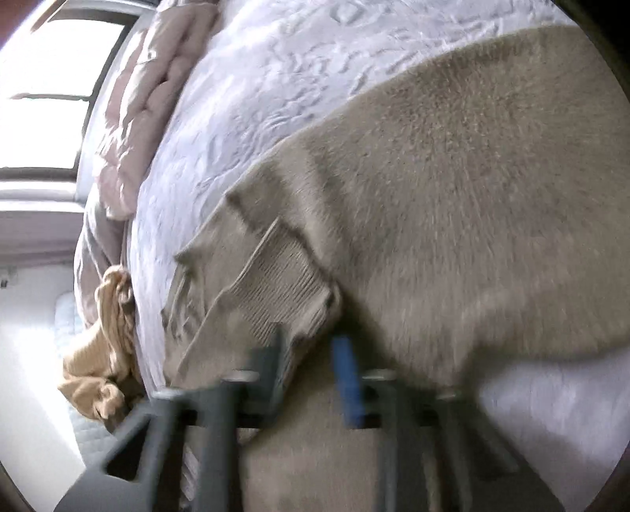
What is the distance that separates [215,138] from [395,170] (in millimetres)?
189

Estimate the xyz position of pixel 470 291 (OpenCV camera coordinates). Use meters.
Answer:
(0.062, 0.009, 0.077)

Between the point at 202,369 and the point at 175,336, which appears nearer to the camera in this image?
the point at 202,369

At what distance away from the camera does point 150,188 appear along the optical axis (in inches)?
13.59

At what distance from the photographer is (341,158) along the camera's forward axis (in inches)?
4.55

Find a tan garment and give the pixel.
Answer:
(102, 354)

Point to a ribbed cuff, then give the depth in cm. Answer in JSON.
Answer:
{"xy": [275, 291], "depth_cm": 14.5}

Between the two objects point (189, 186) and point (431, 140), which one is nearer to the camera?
point (431, 140)

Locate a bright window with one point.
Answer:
[47,79]

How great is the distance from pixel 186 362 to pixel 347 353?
0.763 ft

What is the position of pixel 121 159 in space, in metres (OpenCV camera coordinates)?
(-0.390, -0.226, 0.350)

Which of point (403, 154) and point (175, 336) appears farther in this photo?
point (175, 336)

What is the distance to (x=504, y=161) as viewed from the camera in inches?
2.51

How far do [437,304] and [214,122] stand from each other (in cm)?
25.1

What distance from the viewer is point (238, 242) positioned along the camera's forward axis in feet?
0.59

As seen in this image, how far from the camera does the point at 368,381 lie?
0.08 m

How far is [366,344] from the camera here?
0.11 metres

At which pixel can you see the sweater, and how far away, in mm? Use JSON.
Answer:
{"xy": [452, 196], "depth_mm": 81}

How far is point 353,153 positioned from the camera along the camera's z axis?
4.36 inches

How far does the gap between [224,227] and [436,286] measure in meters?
0.17

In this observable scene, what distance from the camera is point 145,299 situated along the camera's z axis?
0.39 meters
